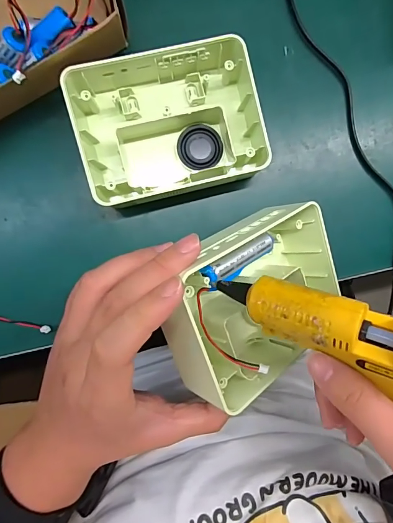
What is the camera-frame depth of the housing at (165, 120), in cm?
31.0
